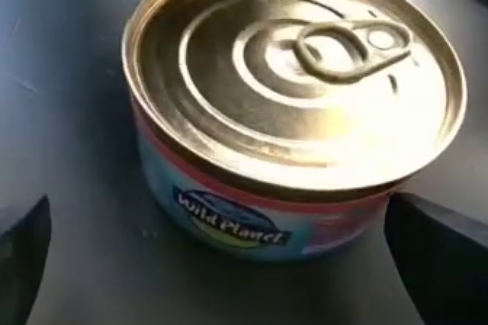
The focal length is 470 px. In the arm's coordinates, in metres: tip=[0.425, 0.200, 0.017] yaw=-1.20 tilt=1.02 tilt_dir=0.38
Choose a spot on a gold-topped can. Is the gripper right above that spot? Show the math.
Gold-topped can: at (297, 97)
Where the gripper would land: (231, 221)
Error right in the picture ≈ 0.014 m
Error up in the picture ≈ 0.021 m
Picture right, in the arm's axes = (cos(yaw), sin(yaw)) = (cos(-1.20), sin(-1.20)) = (0.362, -0.932)
Picture up, in the arm's axes = (-sin(yaw), cos(yaw)) = (0.932, 0.362)
Move = error right × picture right + error up × picture up = 0.014 × (0.362, -0.932) + 0.021 × (0.932, 0.362) = (0.025, -0.005) m
Goal = tip + move = (0.425, 0.200) + (0.025, -0.005) = (0.450, 0.195) m
Length of the move = √(0.025² + (-0.005)²) = 0.025 m
Lined up (within 0.02 m)? 0.025 ≥ 0.02, so no
